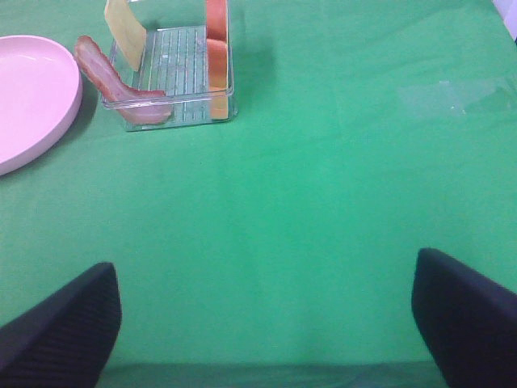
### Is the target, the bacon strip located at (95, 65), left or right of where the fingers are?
left

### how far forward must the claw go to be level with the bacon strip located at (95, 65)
30.5 cm

